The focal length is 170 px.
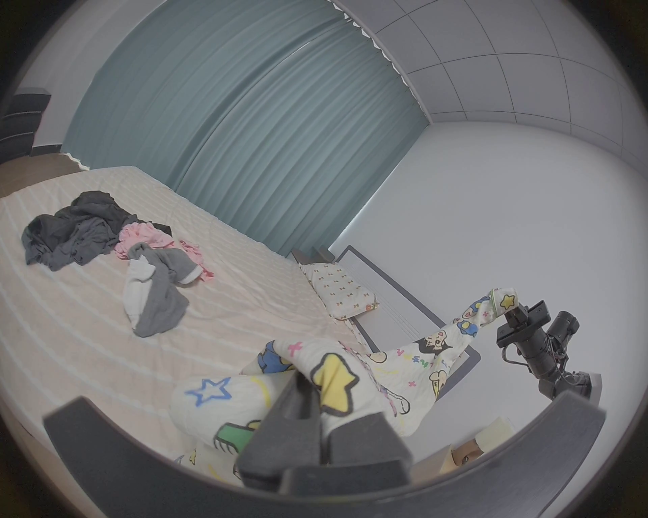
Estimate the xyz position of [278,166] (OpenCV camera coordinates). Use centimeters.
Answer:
(-39.6, -83.9, 144.5)

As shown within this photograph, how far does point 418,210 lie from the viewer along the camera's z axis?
139.0cm

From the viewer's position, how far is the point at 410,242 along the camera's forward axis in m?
1.31

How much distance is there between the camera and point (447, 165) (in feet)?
4.39

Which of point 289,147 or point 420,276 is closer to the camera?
point 420,276

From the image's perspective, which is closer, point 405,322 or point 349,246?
point 405,322

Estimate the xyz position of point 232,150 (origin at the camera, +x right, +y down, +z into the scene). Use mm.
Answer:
(-760, -915, 1232)

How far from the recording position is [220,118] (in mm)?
1056

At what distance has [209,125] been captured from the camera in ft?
3.45

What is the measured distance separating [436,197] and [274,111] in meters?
1.58

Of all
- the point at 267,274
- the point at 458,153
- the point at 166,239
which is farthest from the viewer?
the point at 458,153

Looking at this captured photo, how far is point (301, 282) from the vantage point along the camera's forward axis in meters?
1.28

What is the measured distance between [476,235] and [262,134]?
1.84 m

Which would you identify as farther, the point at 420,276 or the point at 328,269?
the point at 328,269

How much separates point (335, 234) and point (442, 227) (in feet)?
3.77

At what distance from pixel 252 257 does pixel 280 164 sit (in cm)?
92.9

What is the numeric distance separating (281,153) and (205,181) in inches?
28.27

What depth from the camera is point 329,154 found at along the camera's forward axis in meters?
1.56

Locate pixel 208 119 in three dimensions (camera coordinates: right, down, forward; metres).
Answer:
(-0.933, -1.135, 1.022)

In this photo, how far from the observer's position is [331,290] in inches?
50.58

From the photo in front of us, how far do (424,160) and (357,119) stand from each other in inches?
32.93

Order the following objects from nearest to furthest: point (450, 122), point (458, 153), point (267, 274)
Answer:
point (267, 274), point (458, 153), point (450, 122)

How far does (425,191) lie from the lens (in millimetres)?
1422
